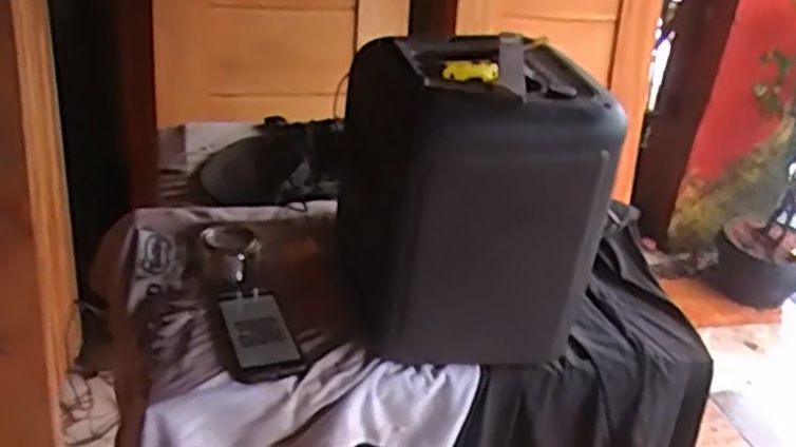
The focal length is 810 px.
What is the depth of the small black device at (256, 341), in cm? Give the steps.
Endpoints: (250, 290), (275, 379)
True span: about 11.0 cm
Span in the image = sqrt((275 - 250)^2 + (379 - 290)^2) = 92 px
Distance = focal length * true span / span in the image = 810 * 11.0 / 92 = 96.8 cm
